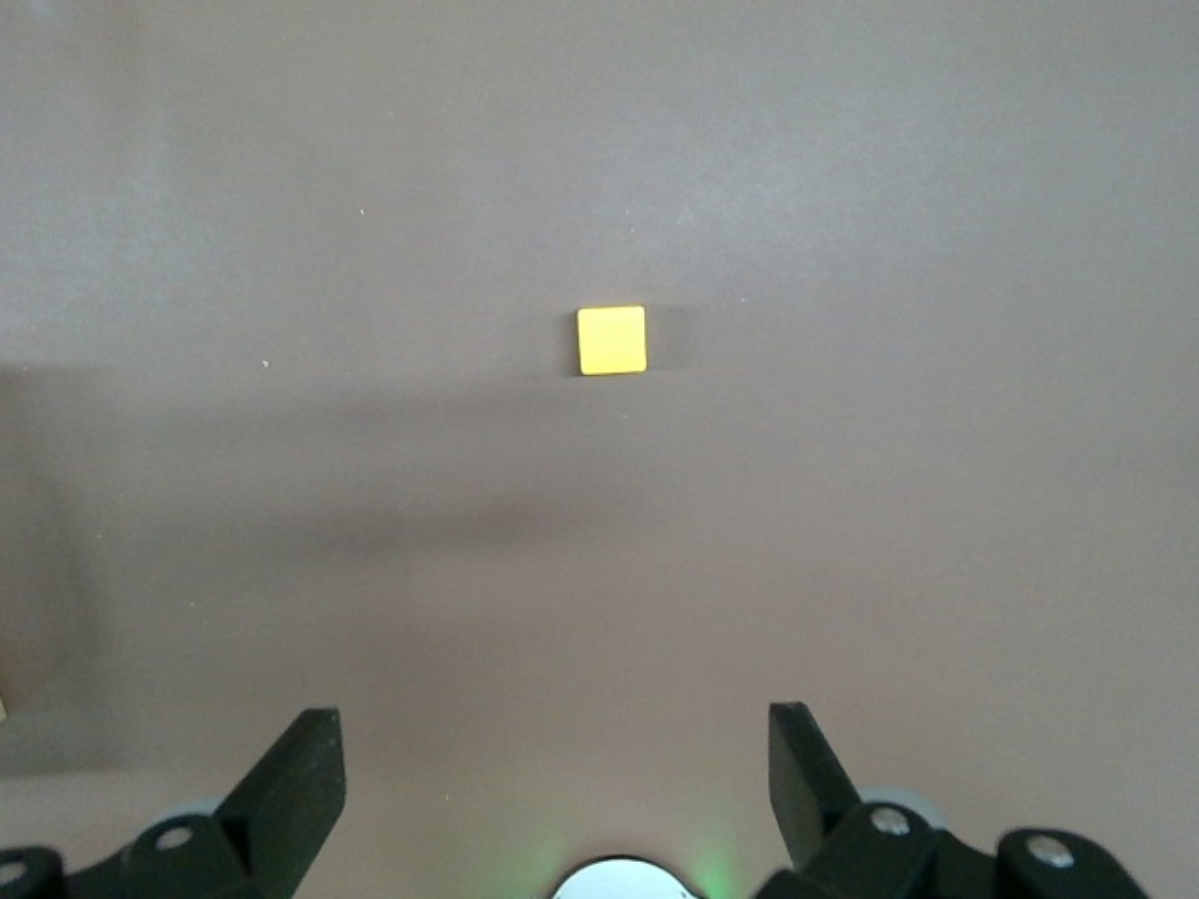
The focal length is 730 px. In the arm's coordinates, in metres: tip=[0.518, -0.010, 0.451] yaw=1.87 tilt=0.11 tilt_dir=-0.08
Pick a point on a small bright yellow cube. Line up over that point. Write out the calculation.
Small bright yellow cube: pixel (609, 328)
Going straight down, the gripper lands at: (608, 404)
Error right in the image ~ 0.002 m
Error up in the image ~ 0.065 m
Image right, in the arm's axes = (cos(yaw), sin(yaw)) = (cos(1.87), sin(1.87)) = (-0.295, 0.956)
Image up, in the arm's axes = (-sin(yaw), cos(yaw)) = (-0.956, -0.295)
Move = error right * image right + error up * image up = 0.002 * (-0.295, 0.956) + 0.065 * (-0.956, -0.295) = (-0.063, -0.017) m
New position = tip + move = (0.518, -0.010) + (-0.063, -0.017) = (0.455, -0.027) m
Distance to move = sqrt((-0.063)**2 + (-0.017)**2) = 0.065 m
Lined up before moving (within 0.02 m)? 0.065 >= 0.02, so no
